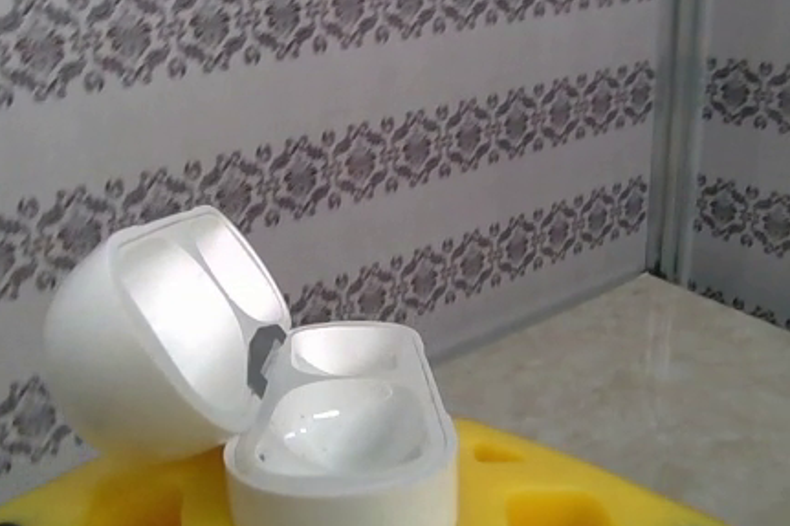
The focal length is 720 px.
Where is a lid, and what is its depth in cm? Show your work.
Location: (160, 330)
Edges: (102, 244), (226, 439)
Apparent size = √((226 - 102)² + (439 - 244)²) = 231 px
Actual size ≈ 2.2 cm
Depth = focal length · actual size / apparent size = 720 · 2.2 / 231 = 6.9 cm
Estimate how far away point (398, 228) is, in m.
0.67
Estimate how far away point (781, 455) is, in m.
0.53
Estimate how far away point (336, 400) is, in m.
0.08
